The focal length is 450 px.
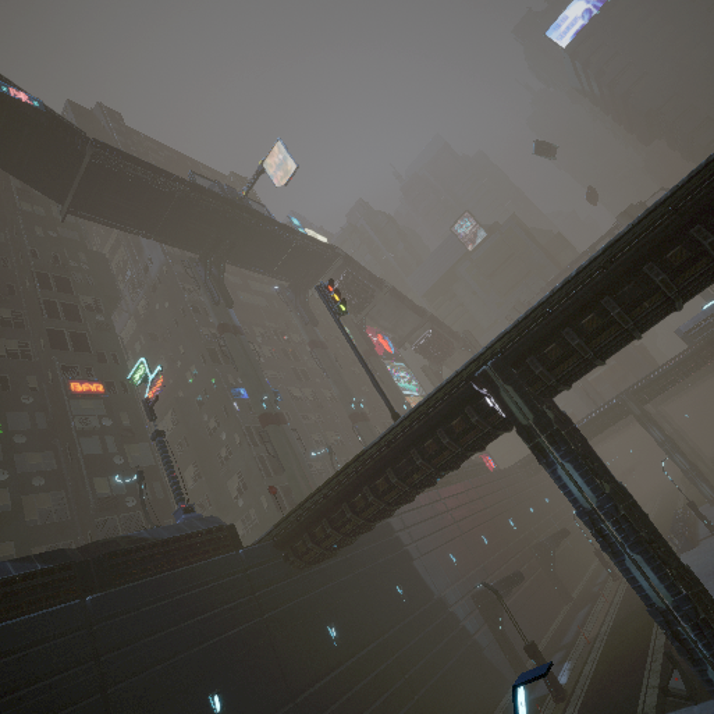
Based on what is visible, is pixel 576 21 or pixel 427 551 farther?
pixel 576 21

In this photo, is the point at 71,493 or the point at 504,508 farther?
the point at 504,508

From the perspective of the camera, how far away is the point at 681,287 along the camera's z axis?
12.3 meters

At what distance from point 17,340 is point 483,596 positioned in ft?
117

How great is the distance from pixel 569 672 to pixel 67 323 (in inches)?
1533

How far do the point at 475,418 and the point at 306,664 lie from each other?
1229 cm

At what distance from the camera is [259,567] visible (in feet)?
61.9

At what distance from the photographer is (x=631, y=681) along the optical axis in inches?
671

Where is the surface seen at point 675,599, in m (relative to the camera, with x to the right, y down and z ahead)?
(8.53, 6.50, 11.37)

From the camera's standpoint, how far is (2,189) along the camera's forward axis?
40193 mm

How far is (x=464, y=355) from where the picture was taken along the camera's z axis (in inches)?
2440

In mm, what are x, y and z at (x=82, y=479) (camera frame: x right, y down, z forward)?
(-16295, 7366, 26450)

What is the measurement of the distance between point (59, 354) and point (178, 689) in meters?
25.2

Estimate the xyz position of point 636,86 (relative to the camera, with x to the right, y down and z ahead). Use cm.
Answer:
(4184, -4006, 6819)

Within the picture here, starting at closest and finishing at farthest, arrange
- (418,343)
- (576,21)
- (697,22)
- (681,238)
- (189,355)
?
(681,238)
(189,355)
(418,343)
(697,22)
(576,21)

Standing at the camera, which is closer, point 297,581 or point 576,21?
point 297,581

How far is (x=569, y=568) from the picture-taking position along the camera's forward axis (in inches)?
1564

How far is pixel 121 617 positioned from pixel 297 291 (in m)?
36.4

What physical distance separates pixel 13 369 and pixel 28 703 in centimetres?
2463

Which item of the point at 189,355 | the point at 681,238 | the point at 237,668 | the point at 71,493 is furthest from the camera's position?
the point at 189,355

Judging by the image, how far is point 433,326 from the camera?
189 feet

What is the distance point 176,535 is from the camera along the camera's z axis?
58.8 feet

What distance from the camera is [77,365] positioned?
31734 mm
